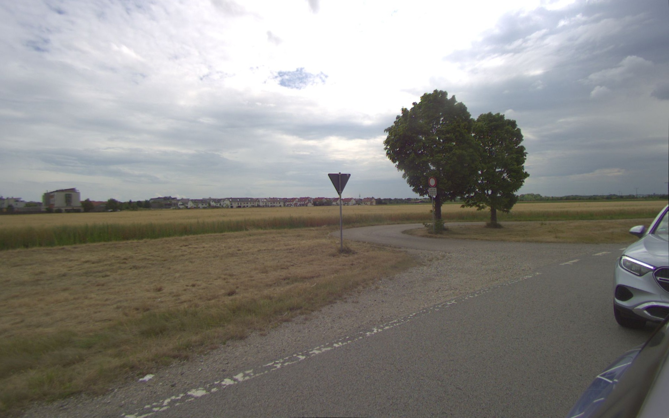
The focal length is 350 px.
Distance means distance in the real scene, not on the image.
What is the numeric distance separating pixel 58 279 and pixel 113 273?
109 cm

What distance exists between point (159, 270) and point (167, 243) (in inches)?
288

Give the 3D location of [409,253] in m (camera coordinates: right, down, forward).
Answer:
(2.83, 1.64, 12.29)

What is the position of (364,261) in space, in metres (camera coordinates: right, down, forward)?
(1.00, 1.58, 10.01)

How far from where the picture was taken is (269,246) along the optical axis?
14032 millimetres

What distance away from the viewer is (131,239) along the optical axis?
17215mm

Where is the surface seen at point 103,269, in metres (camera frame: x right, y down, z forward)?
(-6.13, 1.67, 9.36)

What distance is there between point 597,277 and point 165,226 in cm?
1992

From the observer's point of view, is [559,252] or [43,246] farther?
[43,246]

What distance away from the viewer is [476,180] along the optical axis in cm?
2257

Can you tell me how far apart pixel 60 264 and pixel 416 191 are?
1855cm

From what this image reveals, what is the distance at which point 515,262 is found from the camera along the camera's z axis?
30.6ft

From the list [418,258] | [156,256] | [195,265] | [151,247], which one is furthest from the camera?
[151,247]

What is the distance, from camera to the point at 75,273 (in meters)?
8.86

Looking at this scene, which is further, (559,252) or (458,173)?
(458,173)

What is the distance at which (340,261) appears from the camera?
9.96 m

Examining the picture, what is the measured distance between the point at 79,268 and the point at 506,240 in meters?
16.2

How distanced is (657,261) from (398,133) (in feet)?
58.0

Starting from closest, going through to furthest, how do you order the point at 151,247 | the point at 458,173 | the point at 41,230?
the point at 151,247 → the point at 41,230 → the point at 458,173

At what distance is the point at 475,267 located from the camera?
29.1 feet

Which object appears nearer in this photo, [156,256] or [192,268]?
[192,268]

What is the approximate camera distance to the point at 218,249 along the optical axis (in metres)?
13.2

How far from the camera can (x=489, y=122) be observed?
81.4 ft
